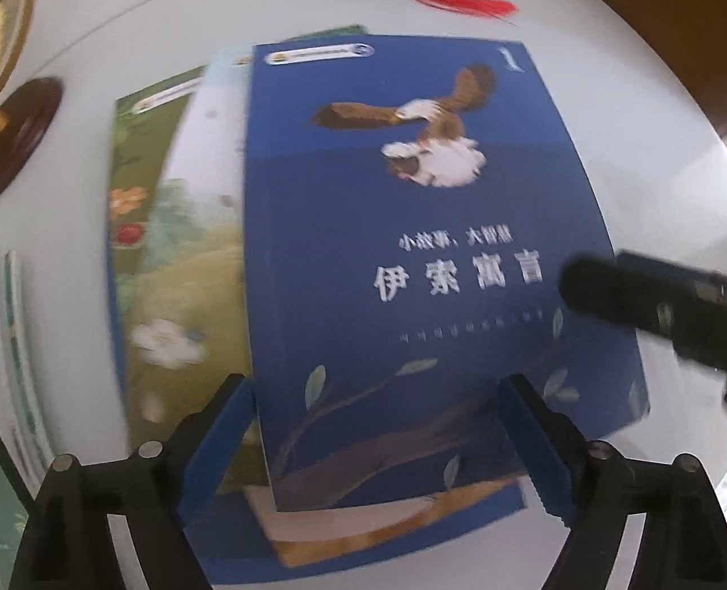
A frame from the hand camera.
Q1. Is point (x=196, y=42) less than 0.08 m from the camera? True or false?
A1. False.

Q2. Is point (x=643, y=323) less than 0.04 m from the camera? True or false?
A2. False.

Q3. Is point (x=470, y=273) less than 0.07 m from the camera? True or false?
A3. False.

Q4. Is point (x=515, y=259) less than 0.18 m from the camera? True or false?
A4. True.

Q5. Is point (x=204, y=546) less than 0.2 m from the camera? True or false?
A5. True.

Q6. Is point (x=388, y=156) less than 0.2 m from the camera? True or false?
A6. True.

